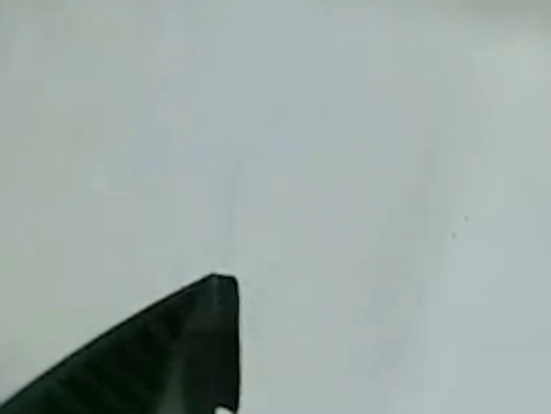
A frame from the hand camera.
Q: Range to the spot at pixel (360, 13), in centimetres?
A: Around 24.8 cm.
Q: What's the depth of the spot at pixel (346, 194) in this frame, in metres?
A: Looks like 0.257 m.
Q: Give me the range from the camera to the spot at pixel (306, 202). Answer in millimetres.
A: The spot at pixel (306, 202) sits about 257 mm away.
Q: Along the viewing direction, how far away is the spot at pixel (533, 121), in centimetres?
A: 25.6 cm from the camera.
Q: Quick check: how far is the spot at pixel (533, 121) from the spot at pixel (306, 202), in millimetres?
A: About 66 mm, straight-line.
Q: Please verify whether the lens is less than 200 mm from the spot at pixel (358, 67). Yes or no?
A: no
